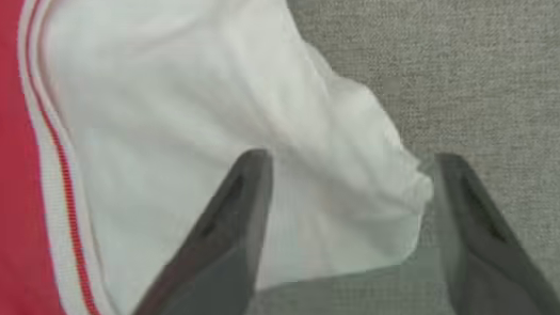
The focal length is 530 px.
> Give me the range from the camera to pixel (63, 58). A rough figure will do.
Pixel (63, 58) sits about 16 centimetres away.
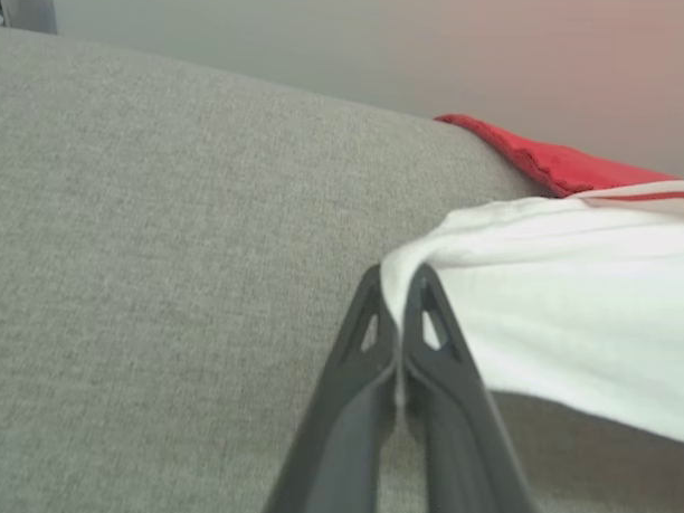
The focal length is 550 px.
> Give me the range from the camera to pixel (379, 389). A rough figure will do.
Pixel (379, 389) sits about 8 centimetres away.
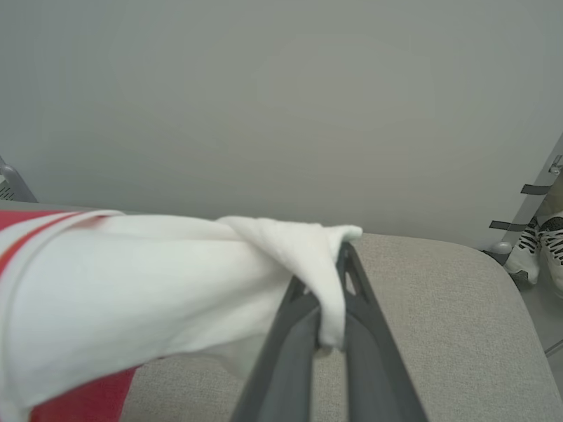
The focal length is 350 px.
> Give me the range from the camera to pixel (391, 58). A rough figure will do.
Pixel (391, 58) sits about 49 centimetres away.
